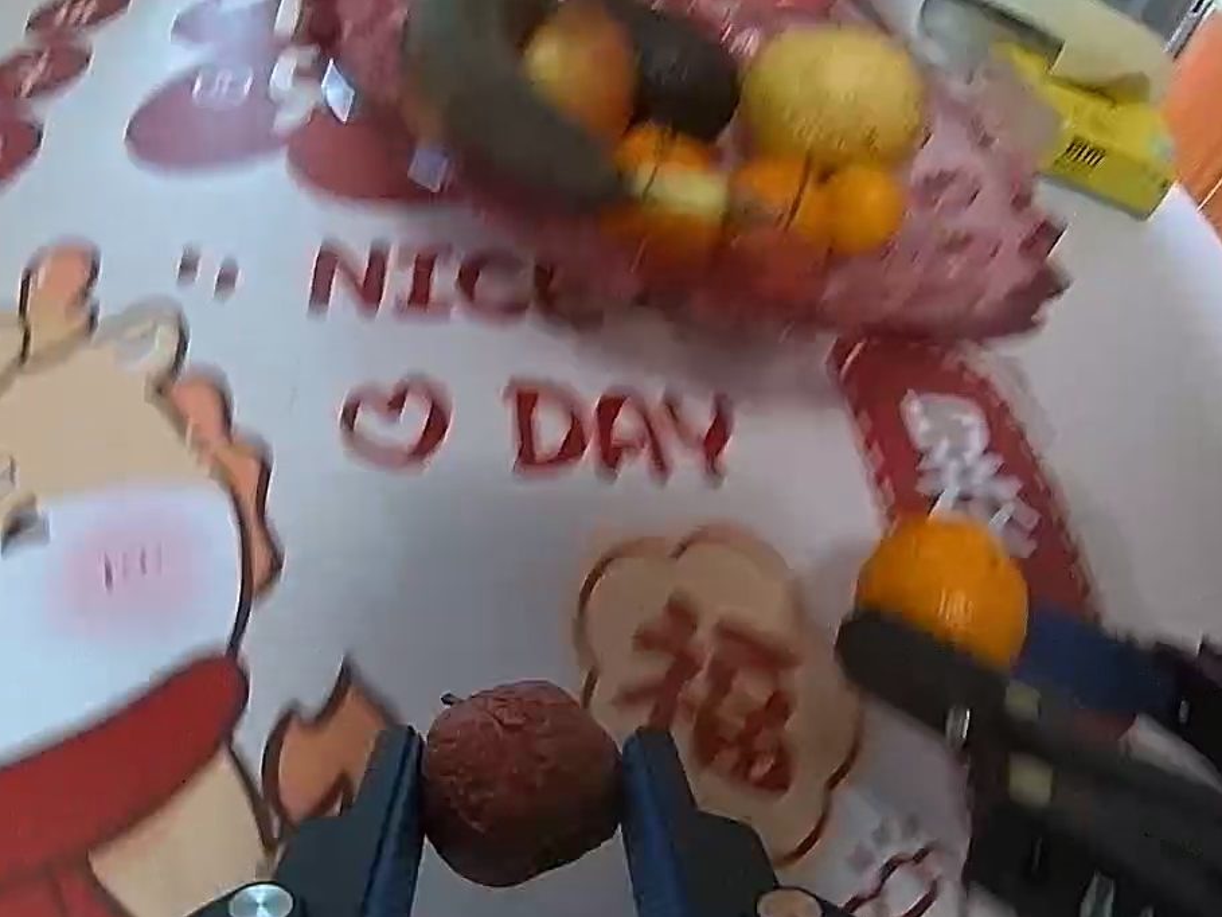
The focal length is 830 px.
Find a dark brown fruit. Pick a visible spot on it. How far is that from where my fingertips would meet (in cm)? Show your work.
Where the fingertips would meet: pixel (508, 760), depth: about 13.1 cm
Dark brown fruit: pixel (518, 771), depth: about 10.6 cm
Ahead = object depth - fingertip depth = 10.6 - 13.1 = -2.5 cm
Right of the fingertips: about 0.1 cm
Down from the fingertips: about -0.5 cm
Total distance = sqrt(ahead^2 + right^2 + down^2) = sqrt((-2.5)^2 + 0.1^2 + (-0.5)^2) = 2.6 cm
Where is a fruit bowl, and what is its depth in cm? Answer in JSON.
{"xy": [967, 261], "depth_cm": 24.7}
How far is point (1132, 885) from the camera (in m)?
0.072
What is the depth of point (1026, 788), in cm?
9.2
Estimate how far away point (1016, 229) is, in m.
0.241
